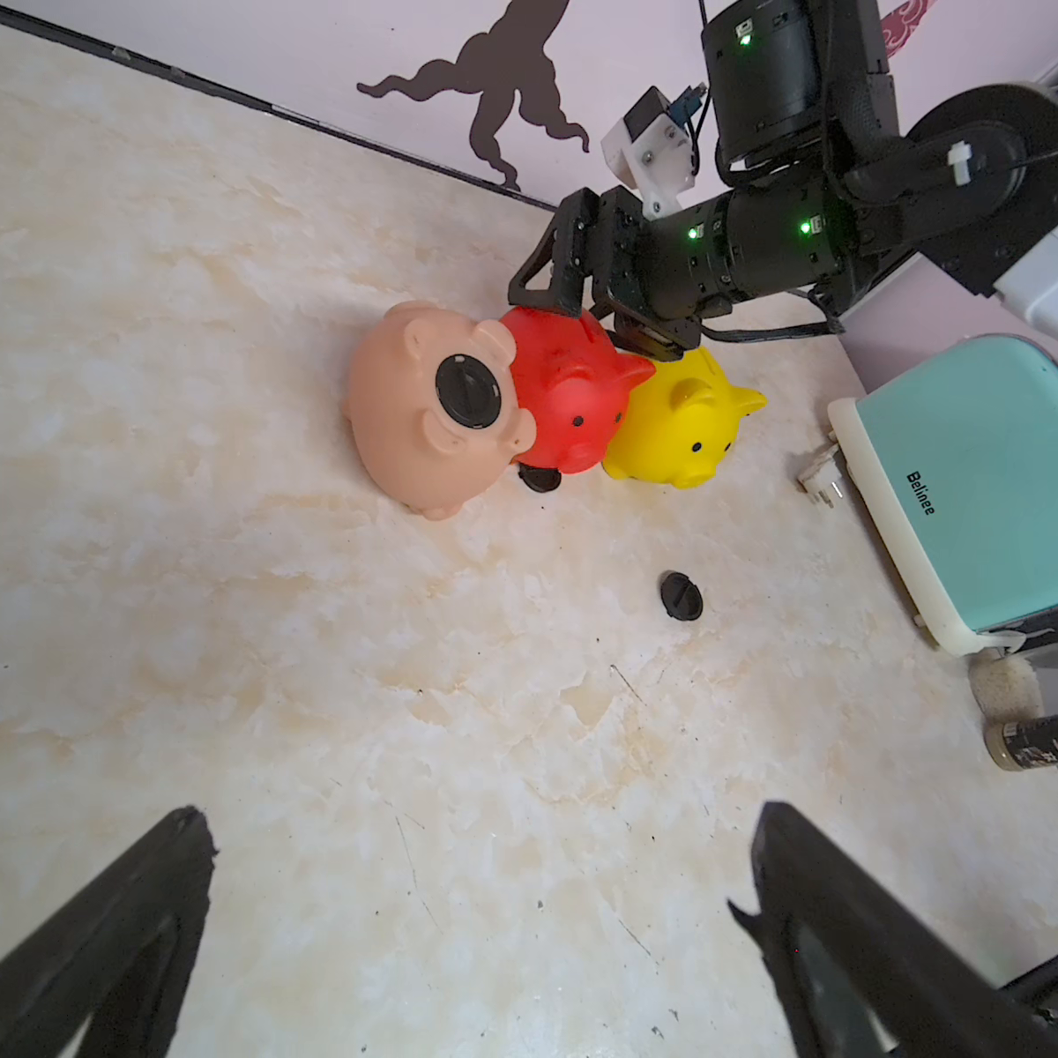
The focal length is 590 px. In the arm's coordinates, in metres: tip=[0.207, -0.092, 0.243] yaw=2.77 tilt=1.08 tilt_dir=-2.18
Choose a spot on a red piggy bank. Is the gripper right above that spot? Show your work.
Red piggy bank: at (577, 376)
Where the gripper would land: (275, 880)
Offset right in the picture ≈ 0.121 m
Offset up in the picture ≈ 0.245 m
Picture right, in the arm's axes = (cos(yaw), sin(yaw)) = (cos(2.77), sin(2.77)) = (-0.932, 0.363)
Picture up, in the arm's axes = (-sin(yaw), cos(yaw)) = (-0.363, -0.932)
Move = offset right · picture right + offset up · picture up = 0.121 · (-0.932, 0.363) + 0.245 · (-0.363, -0.932) = (-0.202, -0.184) m
New position = tip + move = (0.207, -0.092) + (-0.202, -0.184) = (0.005, -0.276) m
Distance to move = √((-0.202)² + (-0.184)²) = 0.273 m
Lined up (within 0.02 m)? 0.273 ≥ 0.02, so no
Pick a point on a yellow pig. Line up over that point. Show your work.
Yellow pig: at (672, 443)
Where the gripper would land: (275, 880)
Offset right in the picture ≈ 0.232 m
Offset up in the picture ≈ 0.263 m
Picture right, in the arm's axes = (cos(yaw), sin(yaw)) = (cos(2.77), sin(2.77)) = (-0.932, 0.363)
Picture up, in the arm's axes = (-sin(yaw), cos(yaw)) = (-0.363, -0.932)
Move = offset right · picture right + offset up · picture up = 0.232 · (-0.932, 0.363) + 0.263 · (-0.363, -0.932) = (-0.312, -0.161) m
New position = tip + move = (0.207, -0.092) + (-0.312, -0.161) = (-0.105, -0.253) m
Distance to move = √((-0.312)² + (-0.161)²) = 0.351 m
Lined up to begin with (within 0.02 m)? 0.351 ≥ 0.02, so no
